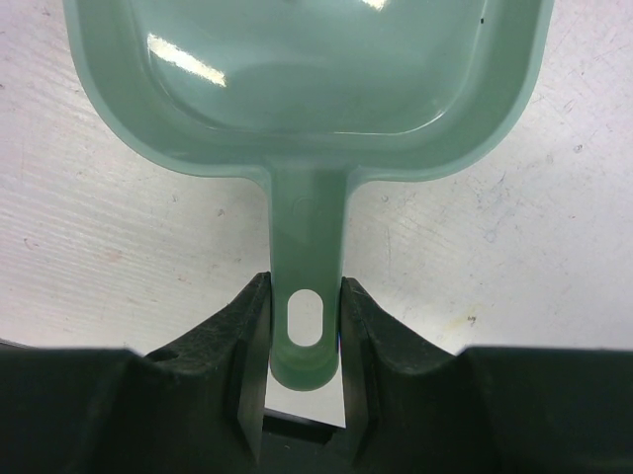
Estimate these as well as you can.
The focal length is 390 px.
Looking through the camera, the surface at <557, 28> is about 14.8 cm away.
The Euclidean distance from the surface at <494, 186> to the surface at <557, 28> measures 6.5 cm.
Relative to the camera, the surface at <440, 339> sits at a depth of 22.1 cm.
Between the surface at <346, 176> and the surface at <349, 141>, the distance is 2.5 cm.
